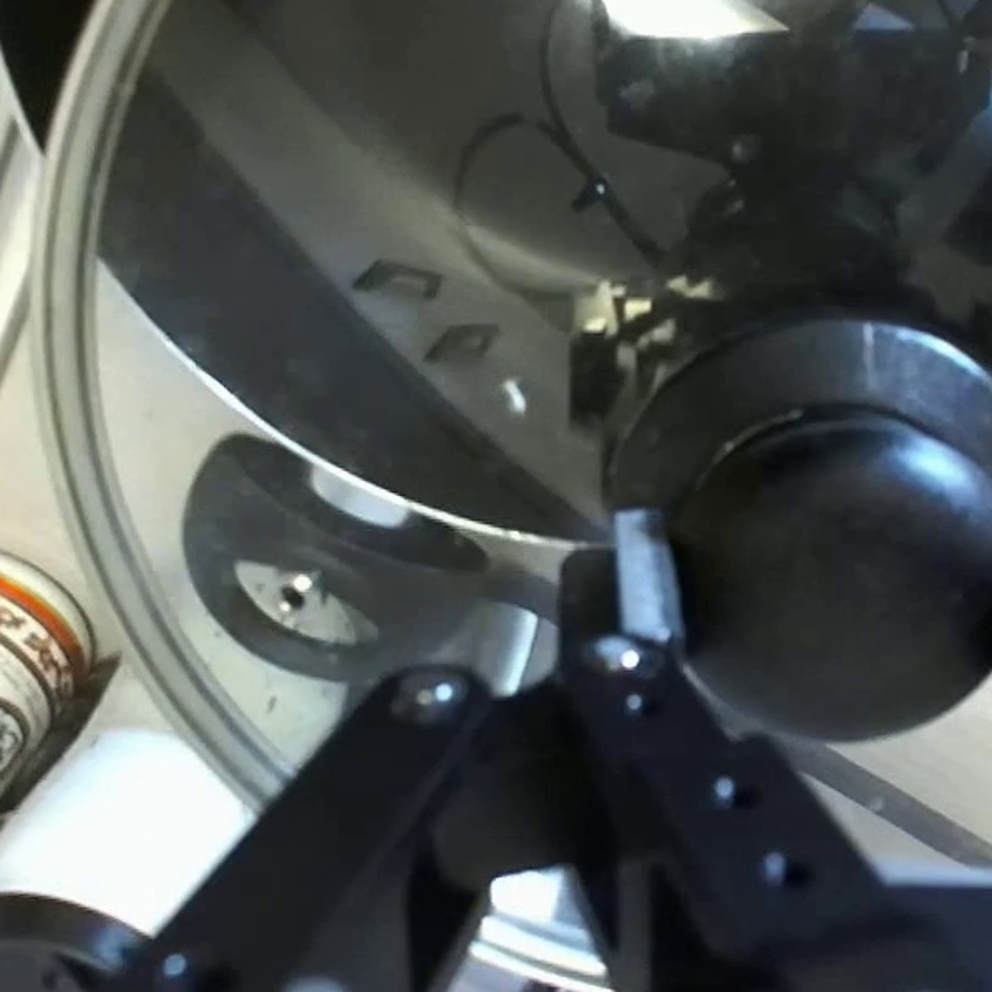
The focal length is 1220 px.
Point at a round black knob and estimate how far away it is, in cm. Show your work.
Position in the image: (843, 531)
Edges: (832, 416), (870, 737)
Size in the image = √((870 - 832)² + (737 - 416)²) = 323 px
Real size ≈ 4.3 cm
Depth = focal length · real size / size in the image = 1220 · 4.3 / 323 = 16.2 cm
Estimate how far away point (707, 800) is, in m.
0.097
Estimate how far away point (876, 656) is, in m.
0.158
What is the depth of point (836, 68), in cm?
19.2
